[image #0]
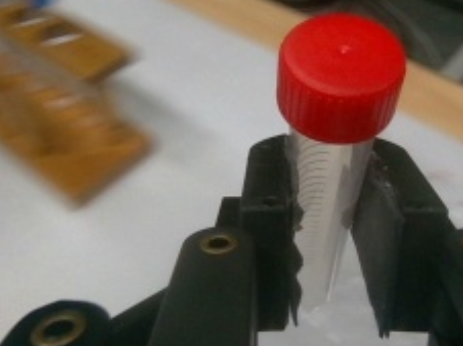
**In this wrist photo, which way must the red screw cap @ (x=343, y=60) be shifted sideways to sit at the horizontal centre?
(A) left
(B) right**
(A)

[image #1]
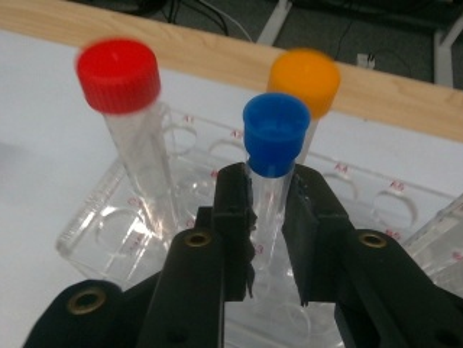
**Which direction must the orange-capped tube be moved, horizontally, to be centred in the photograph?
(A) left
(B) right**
(A)

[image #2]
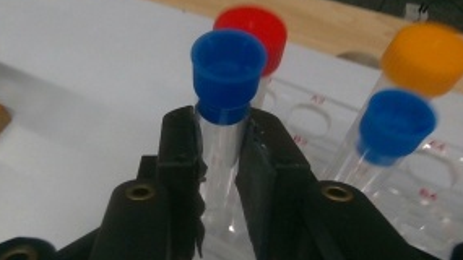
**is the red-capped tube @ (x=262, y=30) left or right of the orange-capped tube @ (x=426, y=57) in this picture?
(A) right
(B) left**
(B)

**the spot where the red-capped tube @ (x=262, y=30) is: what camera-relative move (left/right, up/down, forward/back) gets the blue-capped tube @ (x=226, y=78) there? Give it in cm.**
1.3 cm to the right, 1.6 cm up and 2.8 cm forward

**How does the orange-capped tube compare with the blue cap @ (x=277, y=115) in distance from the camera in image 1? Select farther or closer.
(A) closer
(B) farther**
(B)

